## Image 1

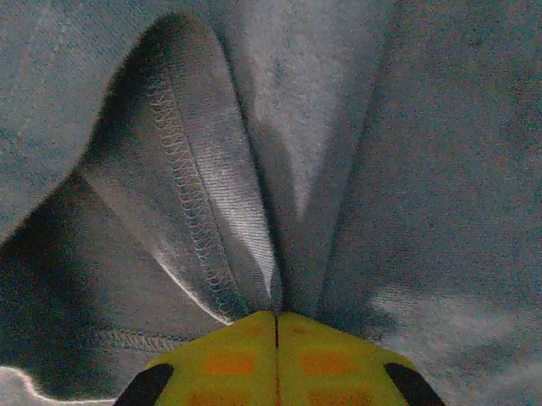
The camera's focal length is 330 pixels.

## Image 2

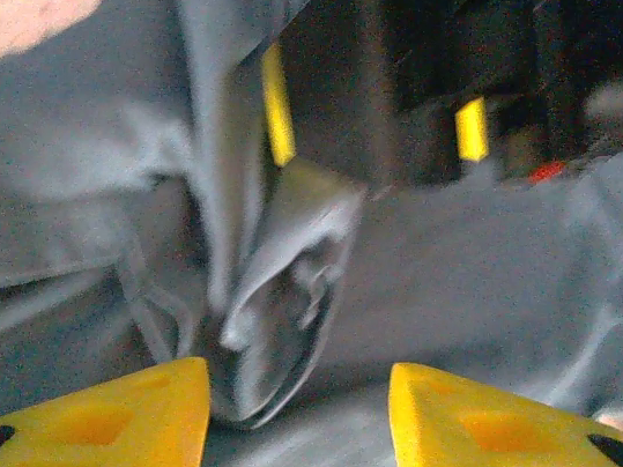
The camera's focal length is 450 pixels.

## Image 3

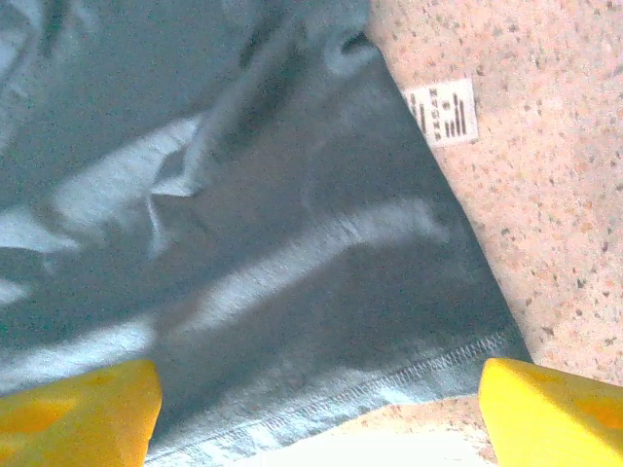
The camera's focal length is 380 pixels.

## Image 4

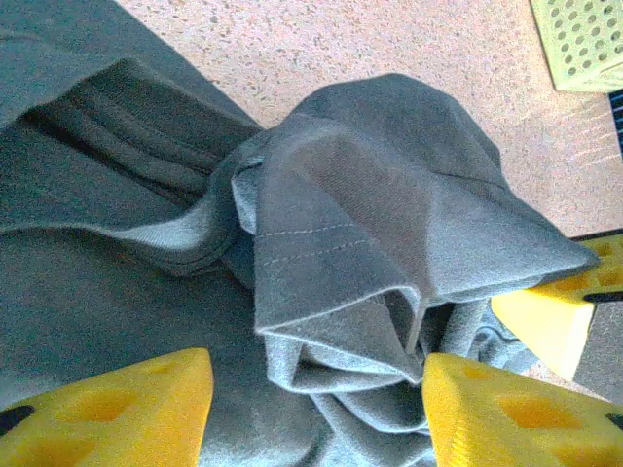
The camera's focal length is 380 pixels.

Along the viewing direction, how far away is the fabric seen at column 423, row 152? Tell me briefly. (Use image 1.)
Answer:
Close to 8.3 cm.
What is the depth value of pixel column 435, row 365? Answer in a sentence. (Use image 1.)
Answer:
I'd say 9.4 cm.
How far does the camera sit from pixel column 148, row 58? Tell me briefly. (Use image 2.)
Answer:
Approximately 17.6 cm.
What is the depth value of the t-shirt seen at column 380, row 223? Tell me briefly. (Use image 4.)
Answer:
Roughly 11.0 cm from the viewpoint.
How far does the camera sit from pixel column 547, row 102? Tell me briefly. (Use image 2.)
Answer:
About 9.4 cm from the camera.
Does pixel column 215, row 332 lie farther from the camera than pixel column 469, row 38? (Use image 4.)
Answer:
No
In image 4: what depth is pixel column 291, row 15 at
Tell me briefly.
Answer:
24.9 cm.
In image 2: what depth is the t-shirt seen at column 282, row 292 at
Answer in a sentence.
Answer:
The camera is 16.6 cm from the t-shirt seen at column 282, row 292.
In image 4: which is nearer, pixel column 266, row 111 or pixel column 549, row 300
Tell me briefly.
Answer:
Pixel column 549, row 300.
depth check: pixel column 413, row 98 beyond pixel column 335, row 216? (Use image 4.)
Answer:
Yes
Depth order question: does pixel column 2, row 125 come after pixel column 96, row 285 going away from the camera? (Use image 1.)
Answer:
No
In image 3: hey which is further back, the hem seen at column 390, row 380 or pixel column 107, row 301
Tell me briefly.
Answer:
Probably pixel column 107, row 301.
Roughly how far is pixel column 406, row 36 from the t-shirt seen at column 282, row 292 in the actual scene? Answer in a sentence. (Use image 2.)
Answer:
The distance is about 9.6 cm.
